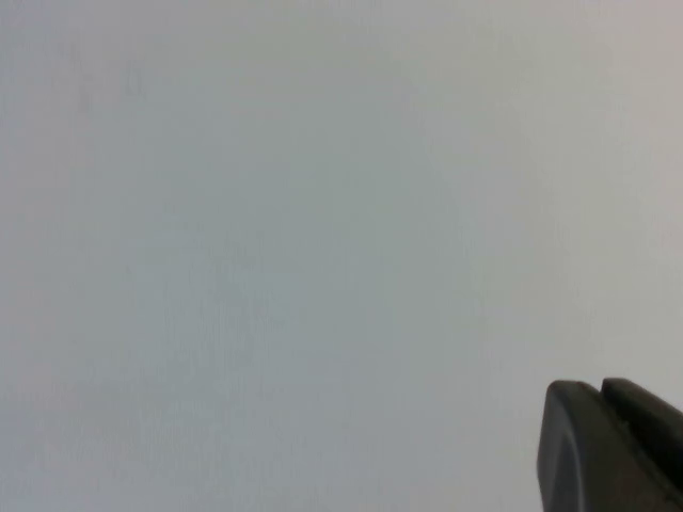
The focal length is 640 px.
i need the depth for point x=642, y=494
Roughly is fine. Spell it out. seven centimetres
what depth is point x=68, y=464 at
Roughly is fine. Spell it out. thirty-nine centimetres
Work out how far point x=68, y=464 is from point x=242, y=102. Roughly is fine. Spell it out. twenty-four centimetres
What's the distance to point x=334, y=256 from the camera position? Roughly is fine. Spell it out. thirty-nine centimetres
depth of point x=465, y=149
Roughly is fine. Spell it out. thirty-nine centimetres
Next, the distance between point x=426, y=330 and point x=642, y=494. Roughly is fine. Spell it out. thirty-two centimetres
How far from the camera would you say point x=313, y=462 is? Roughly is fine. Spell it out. thirty-nine centimetres
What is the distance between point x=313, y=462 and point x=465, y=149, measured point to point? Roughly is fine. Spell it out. twenty-one centimetres
